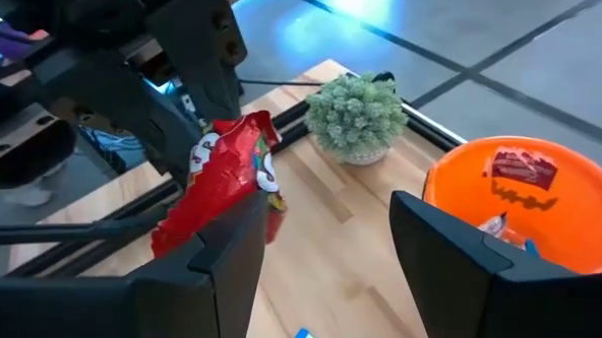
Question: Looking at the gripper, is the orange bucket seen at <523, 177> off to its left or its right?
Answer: Right

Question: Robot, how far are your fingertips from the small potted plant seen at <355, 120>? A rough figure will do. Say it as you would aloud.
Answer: Fifteen inches

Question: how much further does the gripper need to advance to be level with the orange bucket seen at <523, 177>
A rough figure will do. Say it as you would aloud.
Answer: Ten inches

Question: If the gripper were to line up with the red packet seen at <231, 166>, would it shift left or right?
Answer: Left

